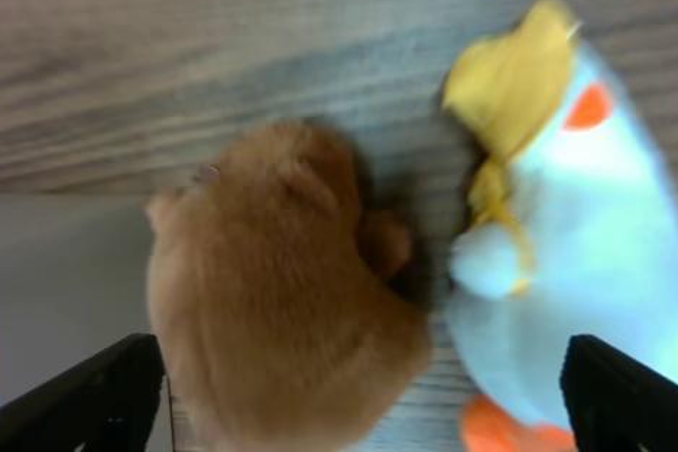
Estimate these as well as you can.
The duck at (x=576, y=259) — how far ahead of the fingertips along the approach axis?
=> Something like 4.0 cm.
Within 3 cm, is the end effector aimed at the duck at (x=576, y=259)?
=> No
